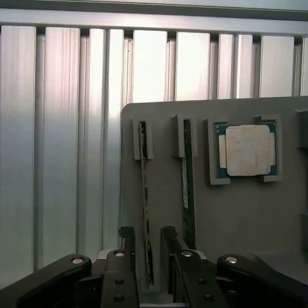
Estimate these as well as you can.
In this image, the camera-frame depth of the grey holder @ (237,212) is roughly 9 inches.
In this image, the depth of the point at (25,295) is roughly 3 inches.
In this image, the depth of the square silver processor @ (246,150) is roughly 9 inches.
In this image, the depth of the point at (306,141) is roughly 9 inches.
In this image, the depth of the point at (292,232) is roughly 10 inches.
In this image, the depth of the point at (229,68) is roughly 10 inches.
